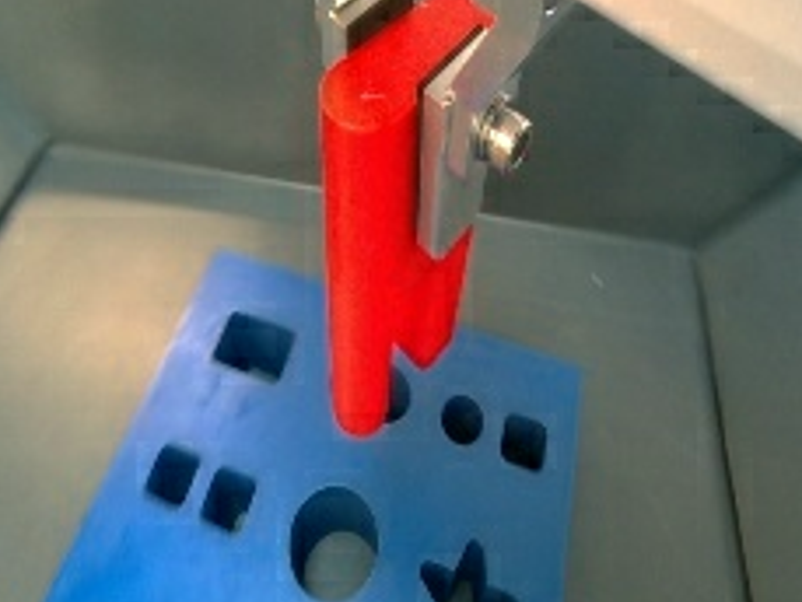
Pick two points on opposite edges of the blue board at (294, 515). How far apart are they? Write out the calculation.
Actual size ~ 23.4 cm
Edge pixels: (96, 499), (567, 539)
Size in pixels = sqrt((567 - 96)**2 + (539 - 499)**2) = 473 px
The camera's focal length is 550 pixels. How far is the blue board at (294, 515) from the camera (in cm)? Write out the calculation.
Distance = focal length * actual size / size in pixels = 550 * 23.4 / 473 = 27.2 cm
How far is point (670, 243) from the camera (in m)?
0.408
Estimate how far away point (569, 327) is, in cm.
37.7
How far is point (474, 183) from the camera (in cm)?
13.4
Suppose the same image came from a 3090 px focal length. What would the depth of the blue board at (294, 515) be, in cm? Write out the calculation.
Distance = focal length * actual size / size in pixels = 3090 * 23.4 / 473 = 152.9 cm
